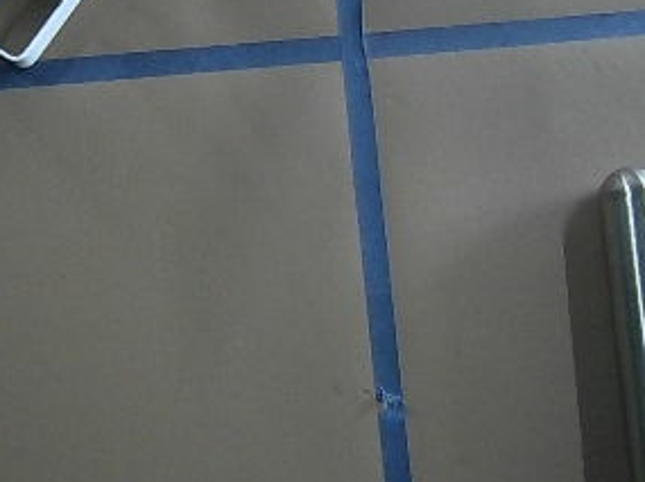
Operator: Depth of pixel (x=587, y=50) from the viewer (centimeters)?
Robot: 40.4 cm.
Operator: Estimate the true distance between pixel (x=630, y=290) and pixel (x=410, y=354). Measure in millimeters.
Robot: 83 mm.
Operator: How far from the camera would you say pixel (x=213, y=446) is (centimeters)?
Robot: 38.7 cm.
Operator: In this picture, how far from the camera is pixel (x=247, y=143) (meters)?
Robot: 0.393 m.
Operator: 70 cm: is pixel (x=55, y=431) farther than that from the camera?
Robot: No.
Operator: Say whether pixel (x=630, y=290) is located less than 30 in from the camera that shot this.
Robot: Yes.
